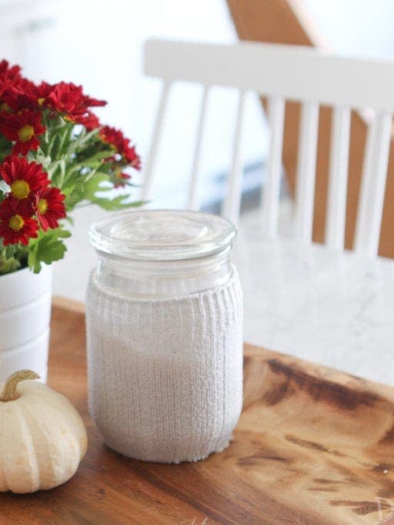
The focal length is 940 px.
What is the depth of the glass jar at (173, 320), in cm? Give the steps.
Opposite edges: (165, 209), (165, 463)
Real span ≈ 17.2 cm
Apparent span = 463 − 209 = 254 px
Depth = focal length × real span ÷ apparent span = 940 × 17.2 ÷ 254 = 63.7 cm
